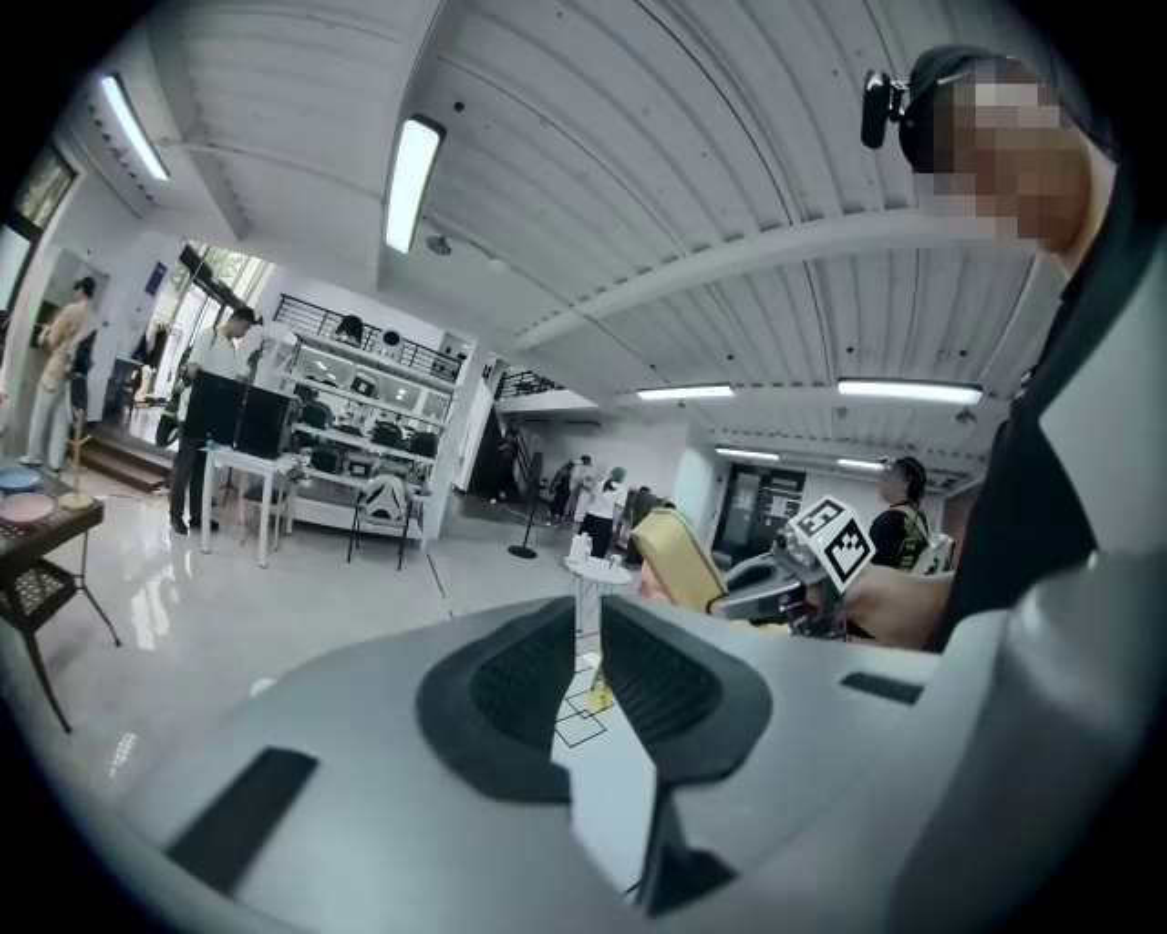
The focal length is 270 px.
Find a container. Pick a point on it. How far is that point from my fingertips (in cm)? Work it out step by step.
Where the fingertips would meet: at (605, 592), depth ≈ 11.0 cm
Container: at (679, 557), depth ≈ 28.9 cm
Forward = object depth - fingertip depth = 28.9 - 11.0 = 17.9 cm
Right of the fingertips ≈ 9.5 cm
Down from the fingertips ≈ 4.8 cm
Distance = sqrt(forward^2 + right^2 + down^2) = sqrt(17.9^2 + 9.5^2 + 4.8^2) = 20.8 cm
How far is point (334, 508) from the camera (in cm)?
233.2
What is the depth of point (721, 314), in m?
2.000
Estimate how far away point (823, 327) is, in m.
1.630
